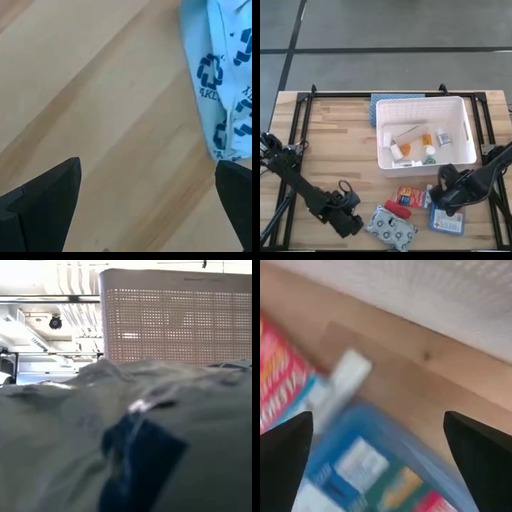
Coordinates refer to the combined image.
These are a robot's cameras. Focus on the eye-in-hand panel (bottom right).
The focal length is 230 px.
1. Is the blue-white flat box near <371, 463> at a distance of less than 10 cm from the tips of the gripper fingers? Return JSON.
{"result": true}
